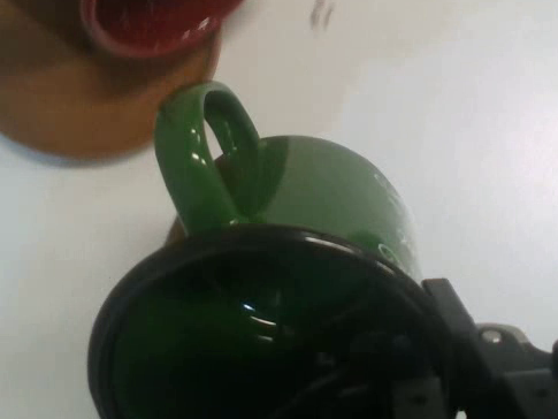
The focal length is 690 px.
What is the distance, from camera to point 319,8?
14.49 inches

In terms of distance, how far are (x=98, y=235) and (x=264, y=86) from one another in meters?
0.118

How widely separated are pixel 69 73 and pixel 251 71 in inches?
3.83

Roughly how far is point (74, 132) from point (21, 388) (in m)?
0.137

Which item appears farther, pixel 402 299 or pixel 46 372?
pixel 46 372

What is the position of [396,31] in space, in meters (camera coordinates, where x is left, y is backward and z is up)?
(-0.061, -0.362, 0.093)

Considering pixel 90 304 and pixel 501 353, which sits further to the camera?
pixel 90 304

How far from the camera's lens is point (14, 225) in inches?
14.96

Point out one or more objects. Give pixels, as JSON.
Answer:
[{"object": "green mug", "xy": [329, 193]}]

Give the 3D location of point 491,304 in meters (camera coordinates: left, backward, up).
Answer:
(-0.105, -0.344, -0.047)

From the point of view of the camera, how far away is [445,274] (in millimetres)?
347

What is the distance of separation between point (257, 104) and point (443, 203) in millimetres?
110

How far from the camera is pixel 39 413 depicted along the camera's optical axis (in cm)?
37.0

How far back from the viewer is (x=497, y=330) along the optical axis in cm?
14.8

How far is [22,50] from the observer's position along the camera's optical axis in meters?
0.380

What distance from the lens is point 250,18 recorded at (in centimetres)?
37.2

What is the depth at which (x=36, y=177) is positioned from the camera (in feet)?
1.248
